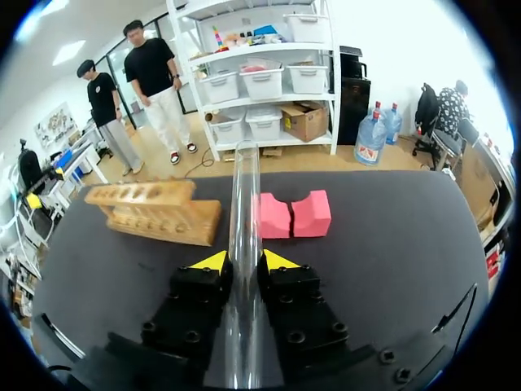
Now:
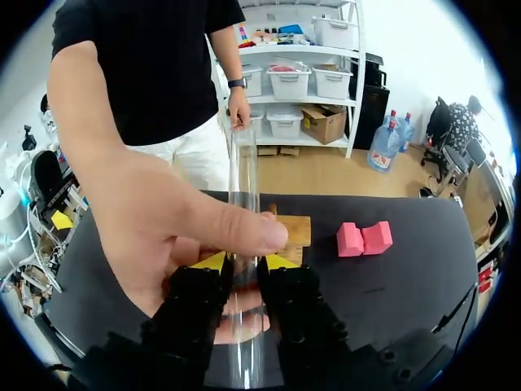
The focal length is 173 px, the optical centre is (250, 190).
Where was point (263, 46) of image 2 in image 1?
[235, 50]
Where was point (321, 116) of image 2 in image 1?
[300, 113]
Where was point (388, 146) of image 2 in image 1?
[373, 137]
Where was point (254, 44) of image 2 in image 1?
[227, 48]
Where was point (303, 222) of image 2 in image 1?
[183, 186]
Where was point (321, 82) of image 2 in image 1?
[296, 79]
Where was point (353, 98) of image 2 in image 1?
[332, 91]
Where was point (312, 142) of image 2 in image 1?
[294, 141]
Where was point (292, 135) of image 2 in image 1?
[273, 136]
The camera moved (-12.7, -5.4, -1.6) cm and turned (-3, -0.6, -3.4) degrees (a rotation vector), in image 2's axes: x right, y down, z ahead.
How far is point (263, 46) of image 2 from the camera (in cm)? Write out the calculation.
In image 1: (235, 50)
Lens distortion: too large to triangulate
Depth ≈ 89.2 cm
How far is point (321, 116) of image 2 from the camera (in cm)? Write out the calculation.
In image 1: (300, 113)
Lens distortion: too large to triangulate
Depth ≈ 118.4 cm
